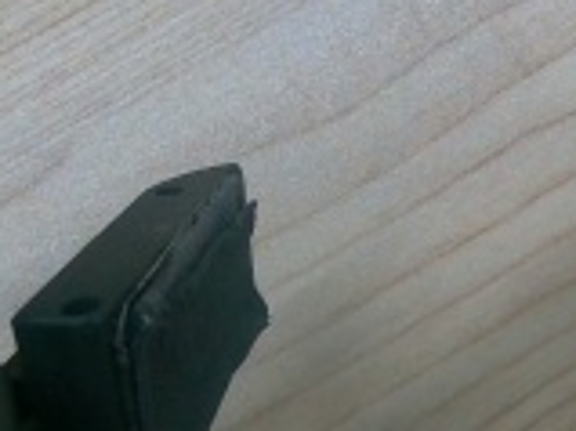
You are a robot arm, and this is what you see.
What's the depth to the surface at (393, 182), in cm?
approximately 12.5 centimeters

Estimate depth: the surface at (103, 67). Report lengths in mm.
approximately 135 millimeters

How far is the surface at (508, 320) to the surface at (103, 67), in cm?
approximately 7.6 centimeters

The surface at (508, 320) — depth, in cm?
approximately 11.8 centimeters

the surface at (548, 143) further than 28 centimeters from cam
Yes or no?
no

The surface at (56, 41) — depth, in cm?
approximately 13.7 centimeters

